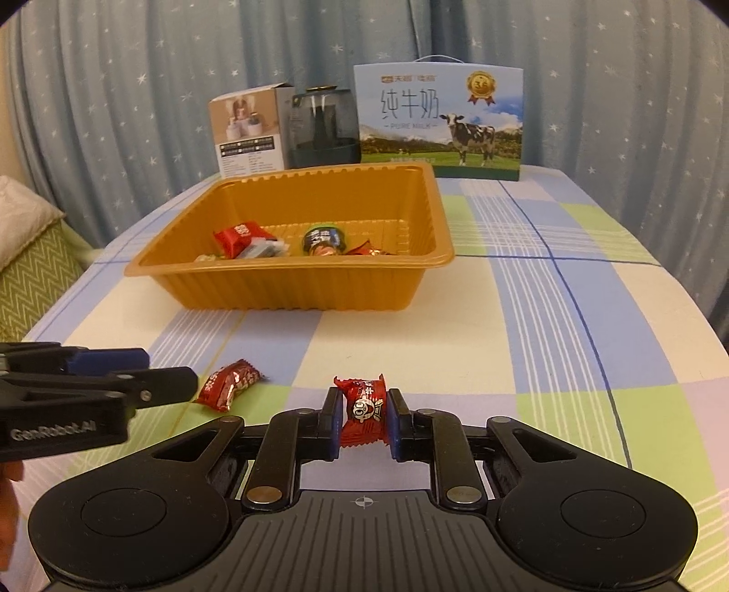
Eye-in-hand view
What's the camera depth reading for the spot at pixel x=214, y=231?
Roughly 14.6 inches from the viewpoint.
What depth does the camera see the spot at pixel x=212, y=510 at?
1.9 inches from the camera.
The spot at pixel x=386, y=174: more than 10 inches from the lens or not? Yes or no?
yes
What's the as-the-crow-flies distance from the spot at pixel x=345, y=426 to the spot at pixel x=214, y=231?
Around 13.0 inches, point to point.
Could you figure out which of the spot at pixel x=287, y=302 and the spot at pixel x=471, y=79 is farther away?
Farther: the spot at pixel x=471, y=79
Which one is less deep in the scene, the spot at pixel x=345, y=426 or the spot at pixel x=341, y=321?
The spot at pixel x=345, y=426 is closer.
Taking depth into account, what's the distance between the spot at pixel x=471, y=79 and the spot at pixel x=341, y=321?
Close to 17.7 inches.
